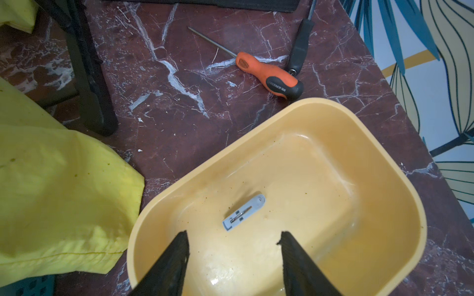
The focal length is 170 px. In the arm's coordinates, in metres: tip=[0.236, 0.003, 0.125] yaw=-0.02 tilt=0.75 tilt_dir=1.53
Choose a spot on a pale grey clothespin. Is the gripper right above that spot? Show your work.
Pale grey clothespin: pixel (243, 212)
Where the gripper would land: (232, 220)
Error right in the image ≈ 0.013 m
Error up in the image ≈ 0.008 m
Image right, in the arm's axes = (cos(yaw), sin(yaw)) = (cos(-0.02), sin(-0.02)) = (1.000, -0.020)
Image up, in the arm's axes = (-sin(yaw), cos(yaw)) = (0.020, 1.000)
Move = error right × image right + error up × image up = 0.013 × (1.000, -0.020) + 0.008 × (0.020, 1.000) = (0.013, 0.008) m
Target = tip + move = (0.236, 0.003) + (0.013, 0.008) = (0.249, 0.011) m
Length of the move = √(0.013² + 0.008²) = 0.015 m
Lined up (within 0.02 m)? 0.015 < 0.02, so yes
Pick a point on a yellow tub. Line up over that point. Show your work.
Yellow tub: pixel (400, 194)
Where the gripper would land: (232, 220)
Error right in the image ≈ 0.160 m
Error up in the image ≈ 0.025 m
Image right, in the arm's axes = (cos(yaw), sin(yaw)) = (cos(-0.02), sin(-0.02)) = (1.000, -0.020)
Image up, in the arm's axes = (-sin(yaw), cos(yaw)) = (0.020, 1.000)
Move = error right × image right + error up × image up = 0.160 × (1.000, -0.020) + 0.025 × (0.020, 1.000) = (0.161, 0.022) m
Target = tip + move = (0.236, 0.003) + (0.161, 0.022) = (0.397, 0.025) m
Length of the move = √(0.161² + 0.022²) = 0.162 m
Lined up before moving (within 0.02 m)? 0.162 ≥ 0.02, so no
